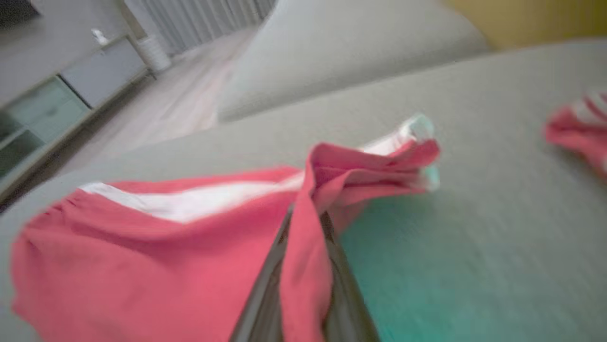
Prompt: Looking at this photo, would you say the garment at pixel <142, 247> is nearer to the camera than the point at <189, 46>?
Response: Yes.

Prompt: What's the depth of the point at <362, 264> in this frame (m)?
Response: 0.130 m.

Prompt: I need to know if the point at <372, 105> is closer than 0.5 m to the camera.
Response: Yes.

